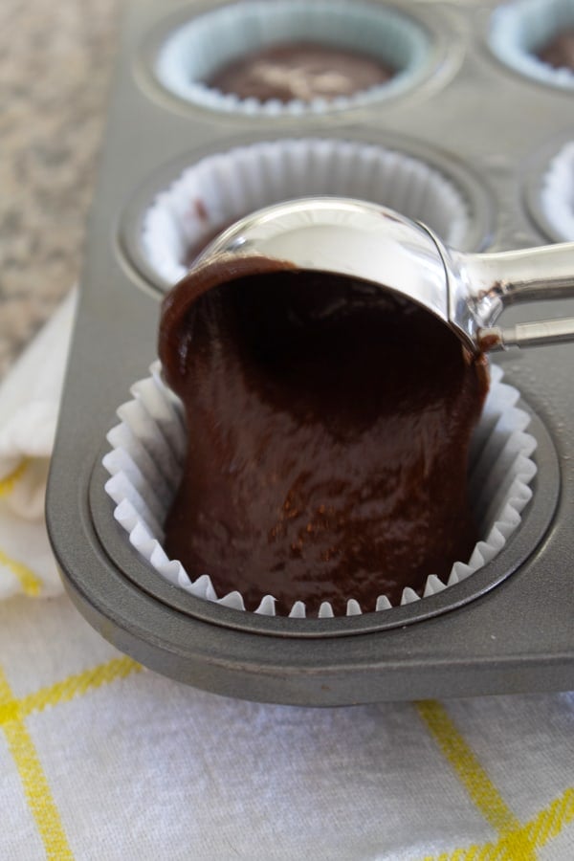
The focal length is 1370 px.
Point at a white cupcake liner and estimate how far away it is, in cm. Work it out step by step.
Pixel: (165, 457)
Edges: (107, 484), (528, 488)
Size in the image = √((528 - 107)² + (488 - 484)²) = 421 px
Actual size ≈ 6.7 cm
Depth = focal length · actual size / size in the image = 1370 · 6.7 / 421 = 21.8 cm
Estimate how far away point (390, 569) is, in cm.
20.6
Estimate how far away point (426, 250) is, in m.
0.186
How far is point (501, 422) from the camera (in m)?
0.218
